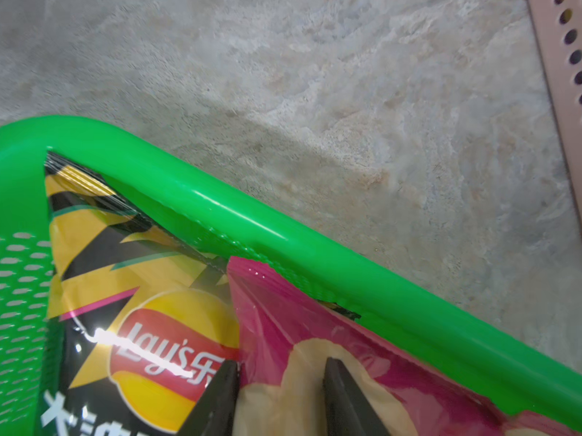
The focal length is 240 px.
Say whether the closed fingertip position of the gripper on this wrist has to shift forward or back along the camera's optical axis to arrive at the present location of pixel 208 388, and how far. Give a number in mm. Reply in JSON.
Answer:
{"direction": "back", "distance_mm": 22}

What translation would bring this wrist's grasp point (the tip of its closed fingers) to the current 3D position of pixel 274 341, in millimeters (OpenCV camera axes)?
(-3, -16, -11)

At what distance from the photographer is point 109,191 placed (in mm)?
111

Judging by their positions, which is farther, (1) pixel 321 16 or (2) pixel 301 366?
(1) pixel 321 16

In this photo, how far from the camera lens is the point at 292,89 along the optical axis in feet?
0.69

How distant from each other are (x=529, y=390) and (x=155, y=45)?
32.4 centimetres

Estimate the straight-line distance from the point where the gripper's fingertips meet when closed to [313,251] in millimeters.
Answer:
45

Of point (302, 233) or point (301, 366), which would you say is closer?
point (301, 366)

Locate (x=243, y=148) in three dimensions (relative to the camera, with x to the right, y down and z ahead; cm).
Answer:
(-4.1, -5.4, 20.6)

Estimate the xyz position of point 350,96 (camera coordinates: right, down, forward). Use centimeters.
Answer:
(4.9, -9.4, 21.2)

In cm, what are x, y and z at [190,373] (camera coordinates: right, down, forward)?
(-4.0, 5.7, 9.1)

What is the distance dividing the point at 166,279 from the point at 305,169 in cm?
13.6

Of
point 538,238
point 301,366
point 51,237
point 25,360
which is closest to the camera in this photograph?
point 301,366

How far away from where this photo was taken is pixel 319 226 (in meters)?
0.20

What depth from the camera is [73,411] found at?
0.297 feet

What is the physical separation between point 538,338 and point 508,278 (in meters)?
0.05

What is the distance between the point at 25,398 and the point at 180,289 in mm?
175

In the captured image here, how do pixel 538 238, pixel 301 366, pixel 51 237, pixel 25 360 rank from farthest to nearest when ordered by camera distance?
pixel 538 238
pixel 25 360
pixel 51 237
pixel 301 366

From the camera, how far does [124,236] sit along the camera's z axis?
107 mm

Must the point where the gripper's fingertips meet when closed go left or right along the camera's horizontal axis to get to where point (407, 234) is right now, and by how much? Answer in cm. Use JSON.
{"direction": "right", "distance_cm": 9.8}

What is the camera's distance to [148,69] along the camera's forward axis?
212 millimetres

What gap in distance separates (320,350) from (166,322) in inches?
2.45

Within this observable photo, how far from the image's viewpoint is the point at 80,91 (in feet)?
0.69

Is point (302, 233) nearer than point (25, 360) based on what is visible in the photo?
Yes

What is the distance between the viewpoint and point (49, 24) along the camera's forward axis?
0.21m

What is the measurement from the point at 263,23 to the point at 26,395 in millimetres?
322

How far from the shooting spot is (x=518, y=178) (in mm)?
209
